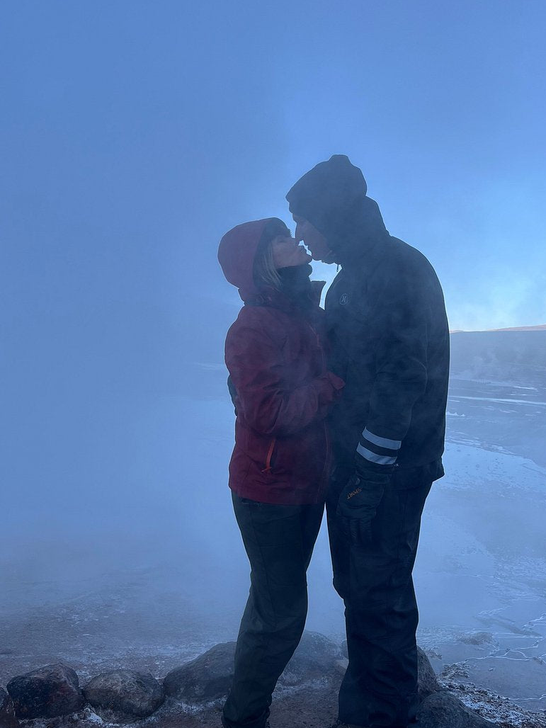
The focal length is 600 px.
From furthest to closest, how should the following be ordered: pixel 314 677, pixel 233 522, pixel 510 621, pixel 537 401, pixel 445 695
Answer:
1. pixel 537 401
2. pixel 233 522
3. pixel 510 621
4. pixel 314 677
5. pixel 445 695

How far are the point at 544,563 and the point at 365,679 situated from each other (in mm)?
3484

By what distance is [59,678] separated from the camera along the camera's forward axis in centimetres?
229

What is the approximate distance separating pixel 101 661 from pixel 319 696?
120 cm

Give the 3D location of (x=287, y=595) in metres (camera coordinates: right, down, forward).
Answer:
(0.05, 0.72, 1.86)

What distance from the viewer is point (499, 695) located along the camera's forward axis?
2.70m

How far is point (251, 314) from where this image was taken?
176 cm

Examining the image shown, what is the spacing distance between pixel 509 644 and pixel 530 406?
9945 millimetres

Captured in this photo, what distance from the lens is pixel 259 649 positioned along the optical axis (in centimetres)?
186

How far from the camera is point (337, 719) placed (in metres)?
2.20

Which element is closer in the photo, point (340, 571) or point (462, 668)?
point (340, 571)

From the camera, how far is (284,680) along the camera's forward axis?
257 centimetres

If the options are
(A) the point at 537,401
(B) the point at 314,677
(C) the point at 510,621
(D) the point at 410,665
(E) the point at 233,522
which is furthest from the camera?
(A) the point at 537,401

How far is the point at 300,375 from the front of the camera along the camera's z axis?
1797 mm

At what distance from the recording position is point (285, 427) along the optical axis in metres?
1.69

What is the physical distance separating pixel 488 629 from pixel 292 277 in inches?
113

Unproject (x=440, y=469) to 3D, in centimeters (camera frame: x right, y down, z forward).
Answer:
(54, 34, 189)

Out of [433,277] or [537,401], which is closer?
[433,277]

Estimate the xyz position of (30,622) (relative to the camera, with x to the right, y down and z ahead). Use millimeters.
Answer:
(-1514, 1618, 3830)

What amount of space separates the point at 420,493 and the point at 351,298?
63cm

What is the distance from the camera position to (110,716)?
225cm

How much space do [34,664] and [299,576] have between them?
5.87 feet

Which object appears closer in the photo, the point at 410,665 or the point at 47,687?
the point at 410,665
